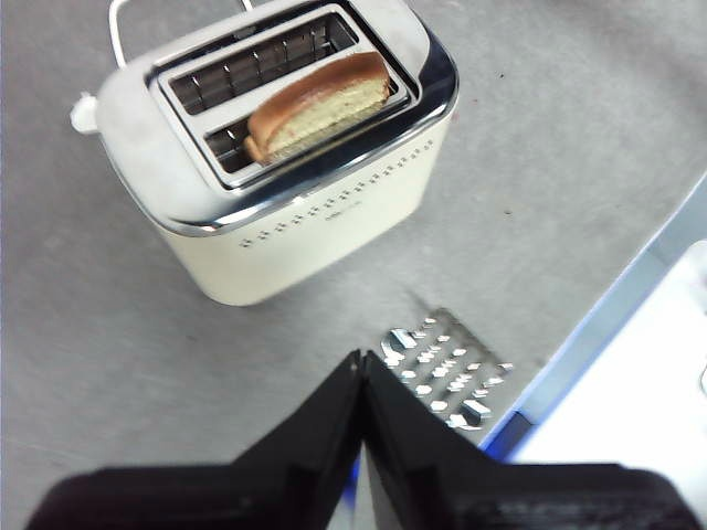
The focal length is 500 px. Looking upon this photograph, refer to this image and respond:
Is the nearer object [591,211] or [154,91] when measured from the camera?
[154,91]

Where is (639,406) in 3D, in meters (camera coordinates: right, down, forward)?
(0.262, 0.134, 0.477)

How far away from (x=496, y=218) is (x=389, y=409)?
46.6 centimetres

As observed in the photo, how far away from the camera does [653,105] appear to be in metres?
0.606

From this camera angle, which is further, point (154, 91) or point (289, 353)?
point (289, 353)

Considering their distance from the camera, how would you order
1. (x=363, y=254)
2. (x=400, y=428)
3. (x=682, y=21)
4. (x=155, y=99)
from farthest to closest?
(x=682, y=21) → (x=363, y=254) → (x=155, y=99) → (x=400, y=428)

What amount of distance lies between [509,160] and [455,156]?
6.1cm

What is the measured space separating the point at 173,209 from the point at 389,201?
18.7cm

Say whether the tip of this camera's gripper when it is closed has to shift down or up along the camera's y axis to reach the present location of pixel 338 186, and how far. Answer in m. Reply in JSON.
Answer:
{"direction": "up", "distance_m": 0.085}

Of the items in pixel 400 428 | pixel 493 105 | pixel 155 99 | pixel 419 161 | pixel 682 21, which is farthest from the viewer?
pixel 682 21

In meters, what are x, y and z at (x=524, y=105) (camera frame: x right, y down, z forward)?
(0.191, -0.188, 0.592)

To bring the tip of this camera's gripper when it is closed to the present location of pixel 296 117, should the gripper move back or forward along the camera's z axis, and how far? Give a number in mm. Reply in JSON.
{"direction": "forward", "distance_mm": 201}

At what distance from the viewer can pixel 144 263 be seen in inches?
19.24

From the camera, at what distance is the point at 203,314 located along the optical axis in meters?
0.475

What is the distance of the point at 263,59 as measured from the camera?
0.387 m

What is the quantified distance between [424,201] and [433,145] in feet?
0.472

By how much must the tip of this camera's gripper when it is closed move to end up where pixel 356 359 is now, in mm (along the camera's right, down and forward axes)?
(-2, -6, 1)

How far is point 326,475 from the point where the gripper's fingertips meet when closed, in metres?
0.045

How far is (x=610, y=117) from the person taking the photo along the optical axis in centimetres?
59.4

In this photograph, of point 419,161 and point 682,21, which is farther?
point 682,21

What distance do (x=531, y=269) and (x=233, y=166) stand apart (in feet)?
1.058

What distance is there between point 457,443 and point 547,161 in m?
0.537

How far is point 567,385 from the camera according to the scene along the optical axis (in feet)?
1.580

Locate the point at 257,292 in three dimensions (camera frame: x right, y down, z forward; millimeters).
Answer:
(-91, 23, 441)

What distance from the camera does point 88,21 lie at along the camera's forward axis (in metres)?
0.592

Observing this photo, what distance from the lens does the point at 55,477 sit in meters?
0.416

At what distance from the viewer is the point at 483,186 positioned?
548mm
